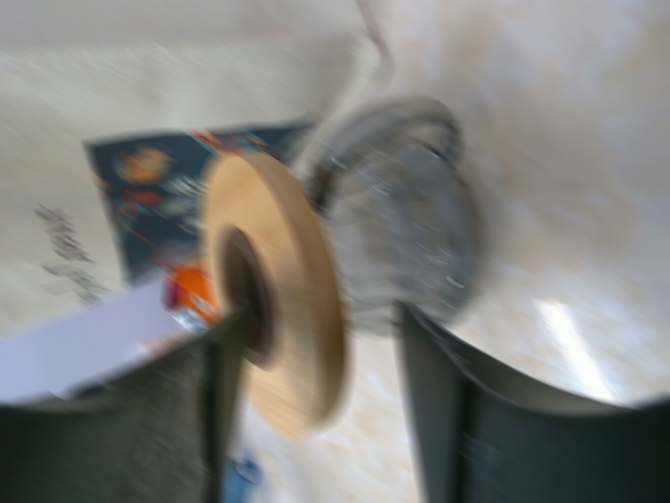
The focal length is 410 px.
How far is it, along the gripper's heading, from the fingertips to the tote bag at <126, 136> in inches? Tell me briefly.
Around 3.9 inches forward.
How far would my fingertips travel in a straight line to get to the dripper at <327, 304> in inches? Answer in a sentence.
It measures 1.0 inches.
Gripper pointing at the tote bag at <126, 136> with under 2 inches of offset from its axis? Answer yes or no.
no
